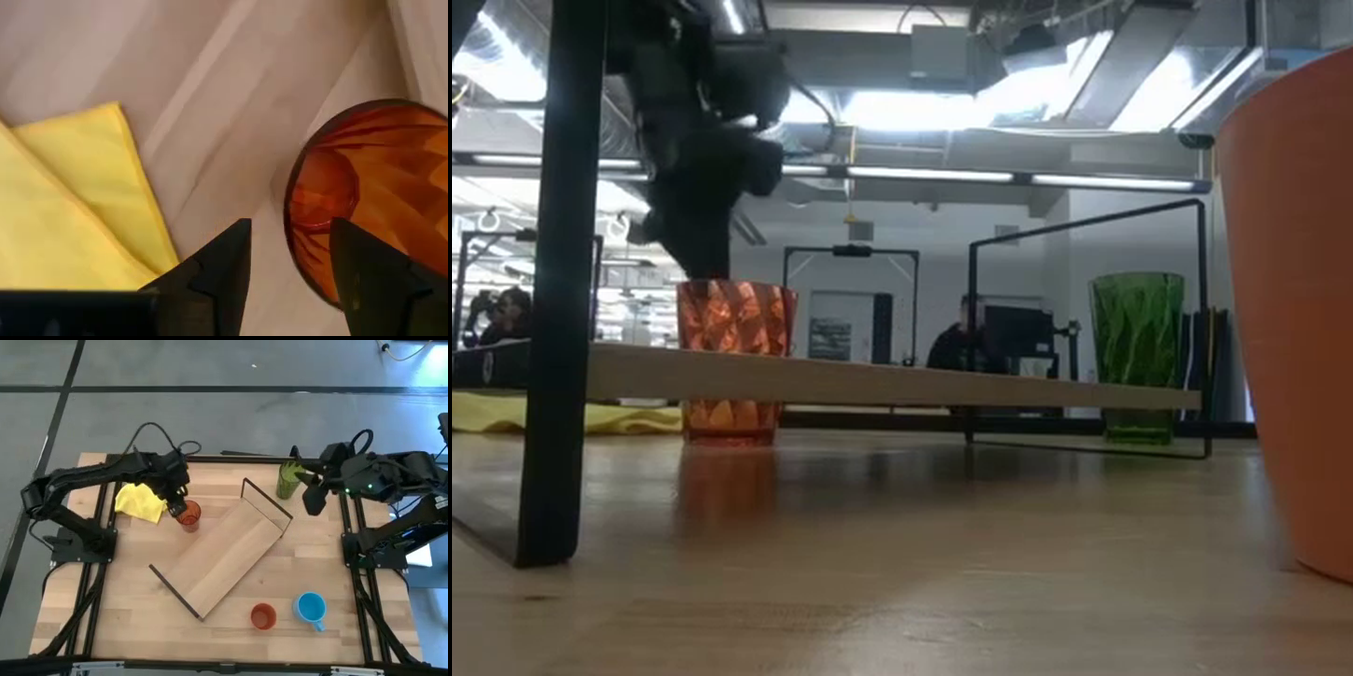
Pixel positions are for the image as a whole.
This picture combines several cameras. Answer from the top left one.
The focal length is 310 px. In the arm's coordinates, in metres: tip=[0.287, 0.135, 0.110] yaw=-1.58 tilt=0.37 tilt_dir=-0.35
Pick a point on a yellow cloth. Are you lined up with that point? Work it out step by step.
Yellow cloth: at (58, 193)
Going straight down, the gripper lands at: (256, 202)
Offset right in the picture ≈ -0.131 m
Offset up in the picture ≈ 0.008 m
Picture right, in the arm's axes = (cos(yaw), sin(yaw)) = (cos(-1.58), sin(-1.58)) = (-0.009, -1.000)
Picture up, in the arm's axes = (-sin(yaw), cos(yaw)) = (1.000, -0.009)
Move = offset right × picture right + offset up × picture up = -0.131 × (-0.009, -1.000) + 0.008 × (1.000, -0.009) = (0.009, 0.131) m
Target = tip + move = (0.287, 0.135) + (0.009, 0.131) = (0.296, 0.266) m
Distance to move = √(0.009² + 0.131²) = 0.131 m
Lined up (within 0.02 m)? 0.131 ≥ 0.02, so no
